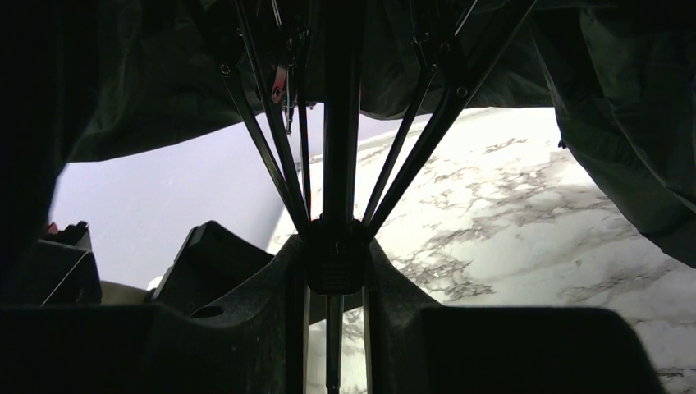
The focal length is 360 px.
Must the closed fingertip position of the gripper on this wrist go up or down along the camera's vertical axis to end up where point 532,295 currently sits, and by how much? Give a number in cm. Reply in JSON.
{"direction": "down", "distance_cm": 9.9}

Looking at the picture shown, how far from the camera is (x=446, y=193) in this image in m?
0.60

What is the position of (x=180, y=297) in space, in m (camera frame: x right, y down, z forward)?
(-0.094, 0.054, 0.196)

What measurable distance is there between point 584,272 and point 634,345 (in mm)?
456

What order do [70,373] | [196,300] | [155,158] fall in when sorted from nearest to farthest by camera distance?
[70,373]
[196,300]
[155,158]

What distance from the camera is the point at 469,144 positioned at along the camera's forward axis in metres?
0.63

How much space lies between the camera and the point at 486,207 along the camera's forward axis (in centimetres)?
54.0

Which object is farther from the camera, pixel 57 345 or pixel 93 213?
pixel 93 213

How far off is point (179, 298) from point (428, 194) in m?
0.50

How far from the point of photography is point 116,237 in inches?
26.84

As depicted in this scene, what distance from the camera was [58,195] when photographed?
624 mm

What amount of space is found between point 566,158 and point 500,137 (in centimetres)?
12.0

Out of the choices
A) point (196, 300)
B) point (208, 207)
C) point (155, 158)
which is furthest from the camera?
point (208, 207)

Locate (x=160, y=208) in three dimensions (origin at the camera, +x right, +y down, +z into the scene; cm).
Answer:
(-40.1, 1.8, 74.9)

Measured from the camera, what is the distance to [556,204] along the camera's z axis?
47.3 cm

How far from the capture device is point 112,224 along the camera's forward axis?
680 millimetres

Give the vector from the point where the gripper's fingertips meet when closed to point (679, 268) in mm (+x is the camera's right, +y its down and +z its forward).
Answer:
(341, 51, 209)

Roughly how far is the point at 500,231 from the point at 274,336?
0.49m

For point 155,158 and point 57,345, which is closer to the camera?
point 57,345

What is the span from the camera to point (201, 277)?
0.22 metres

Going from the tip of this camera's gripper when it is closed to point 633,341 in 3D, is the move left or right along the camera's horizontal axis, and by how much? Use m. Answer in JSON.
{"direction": "right", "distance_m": 0.031}

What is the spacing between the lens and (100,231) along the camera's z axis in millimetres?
663

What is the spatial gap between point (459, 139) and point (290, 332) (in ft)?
2.04

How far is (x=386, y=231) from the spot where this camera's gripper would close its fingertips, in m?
0.50

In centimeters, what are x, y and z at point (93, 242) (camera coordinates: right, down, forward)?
(-47.6, 8.0, 65.4)

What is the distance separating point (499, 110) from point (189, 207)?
0.67 meters

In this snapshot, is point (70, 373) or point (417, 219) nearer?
point (70, 373)
